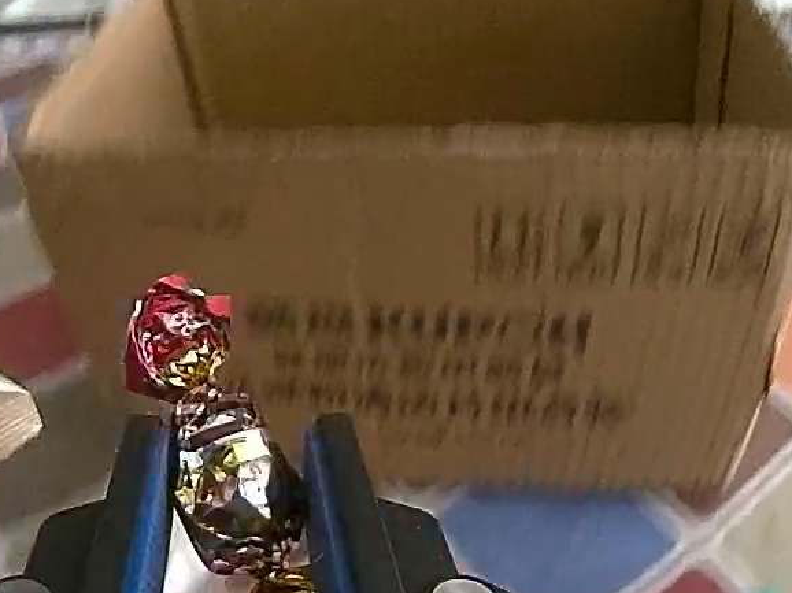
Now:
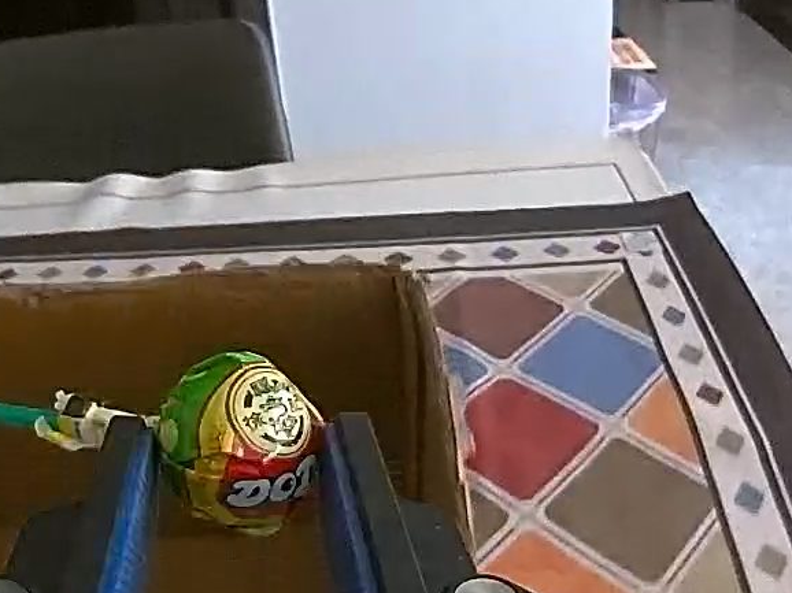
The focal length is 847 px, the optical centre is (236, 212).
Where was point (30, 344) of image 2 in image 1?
out of view
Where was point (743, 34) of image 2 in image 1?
out of view
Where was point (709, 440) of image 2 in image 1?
out of view
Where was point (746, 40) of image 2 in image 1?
out of view
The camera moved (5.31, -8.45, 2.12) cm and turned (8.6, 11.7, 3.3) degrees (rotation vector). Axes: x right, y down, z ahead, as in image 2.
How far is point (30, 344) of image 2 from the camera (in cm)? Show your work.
Same point in image 1: out of view, so can't triangulate
Estimated depth ≈ 32.1 cm
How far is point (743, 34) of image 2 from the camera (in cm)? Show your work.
Same point in image 1: out of view, so can't triangulate
Estimated depth ≈ 274.2 cm
